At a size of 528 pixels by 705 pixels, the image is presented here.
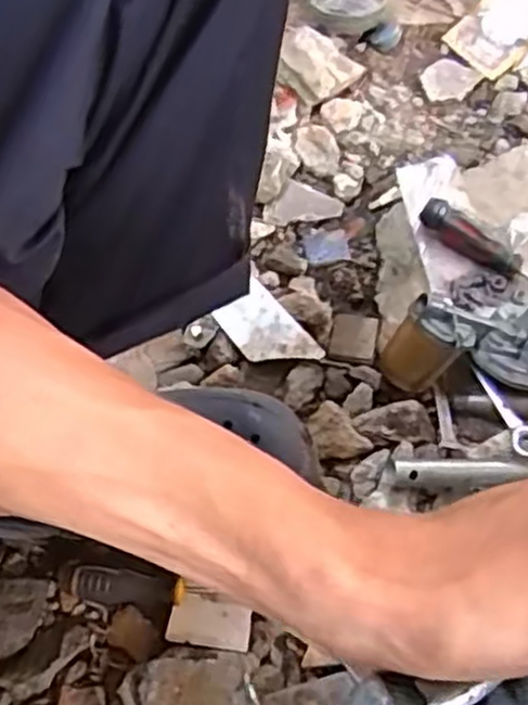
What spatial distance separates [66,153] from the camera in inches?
13.33

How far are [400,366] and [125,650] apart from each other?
0.311 meters

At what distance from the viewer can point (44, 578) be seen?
621 mm

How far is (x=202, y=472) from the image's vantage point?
0.828ft

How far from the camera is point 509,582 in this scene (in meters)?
0.205

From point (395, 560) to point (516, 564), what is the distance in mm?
34

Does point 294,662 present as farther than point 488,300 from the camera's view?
No

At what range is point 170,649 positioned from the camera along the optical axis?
60.5 cm

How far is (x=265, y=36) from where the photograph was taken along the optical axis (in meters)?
0.374

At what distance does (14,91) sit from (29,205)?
1.88 inches

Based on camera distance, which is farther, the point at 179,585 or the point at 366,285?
the point at 366,285

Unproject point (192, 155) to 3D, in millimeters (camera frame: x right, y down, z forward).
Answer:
(-36, -98, 405)

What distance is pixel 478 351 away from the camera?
0.651 meters

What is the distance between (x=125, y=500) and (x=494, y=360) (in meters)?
0.452

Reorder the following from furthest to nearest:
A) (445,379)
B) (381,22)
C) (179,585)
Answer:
(381,22)
(445,379)
(179,585)

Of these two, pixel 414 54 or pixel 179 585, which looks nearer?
pixel 179 585

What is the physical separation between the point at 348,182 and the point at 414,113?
10.4 cm

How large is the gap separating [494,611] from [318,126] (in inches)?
26.12

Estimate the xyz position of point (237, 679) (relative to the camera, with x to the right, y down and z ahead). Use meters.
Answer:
(-0.019, 0.243, 0.590)

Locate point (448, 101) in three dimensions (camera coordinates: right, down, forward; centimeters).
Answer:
(18.3, -25.0, 82.2)

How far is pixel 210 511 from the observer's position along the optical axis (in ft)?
0.820

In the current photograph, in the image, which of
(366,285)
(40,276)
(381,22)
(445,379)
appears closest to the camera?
(40,276)

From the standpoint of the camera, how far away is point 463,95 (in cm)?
82.6
